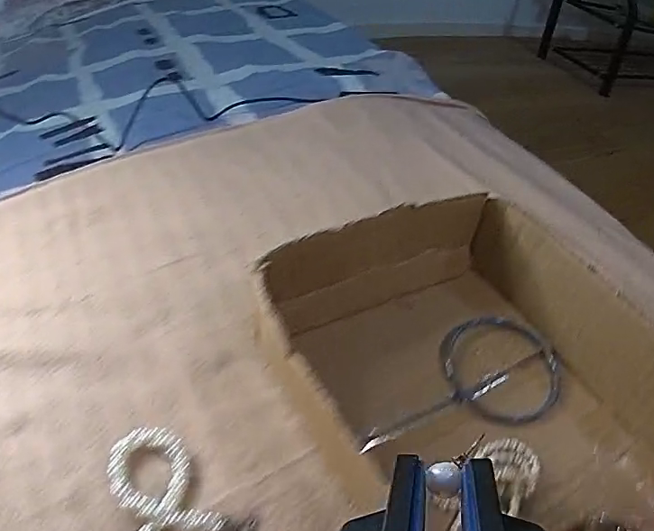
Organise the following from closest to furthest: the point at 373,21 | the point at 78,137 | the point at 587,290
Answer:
the point at 587,290, the point at 78,137, the point at 373,21

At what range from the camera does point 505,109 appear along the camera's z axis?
4.670 feet

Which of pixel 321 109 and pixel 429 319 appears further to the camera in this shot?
pixel 321 109

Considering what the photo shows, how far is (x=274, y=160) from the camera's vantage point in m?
0.472

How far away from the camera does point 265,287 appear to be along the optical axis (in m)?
0.290

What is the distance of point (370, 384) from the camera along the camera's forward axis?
0.970 ft

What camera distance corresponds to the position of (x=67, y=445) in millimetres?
263

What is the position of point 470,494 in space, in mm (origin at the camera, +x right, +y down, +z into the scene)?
(27, 44, 98)

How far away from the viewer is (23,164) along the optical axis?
0.497 meters

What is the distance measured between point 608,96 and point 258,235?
5.363 ft

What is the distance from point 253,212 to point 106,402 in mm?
185

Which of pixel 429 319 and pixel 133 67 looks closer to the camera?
pixel 429 319

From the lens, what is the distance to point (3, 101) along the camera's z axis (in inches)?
24.34

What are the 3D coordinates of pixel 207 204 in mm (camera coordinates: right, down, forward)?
(-93, -48, 421)

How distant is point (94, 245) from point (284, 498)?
0.235 meters

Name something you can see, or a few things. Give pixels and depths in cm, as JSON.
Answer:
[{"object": "pearl earring", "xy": [443, 478], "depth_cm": 11.4}, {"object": "cardboard box", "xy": [636, 342], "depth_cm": 26.8}]

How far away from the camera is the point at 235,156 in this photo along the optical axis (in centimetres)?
47.4

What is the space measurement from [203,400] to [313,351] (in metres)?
0.068
